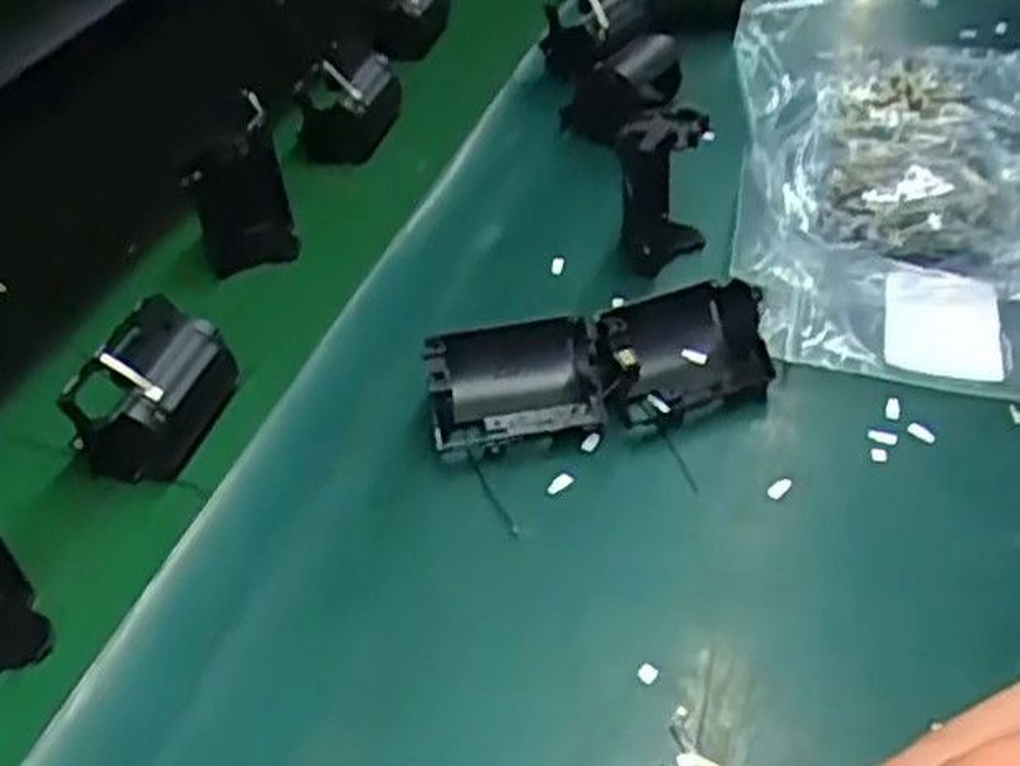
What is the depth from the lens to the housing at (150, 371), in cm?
44.3
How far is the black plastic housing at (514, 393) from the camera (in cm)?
44.1
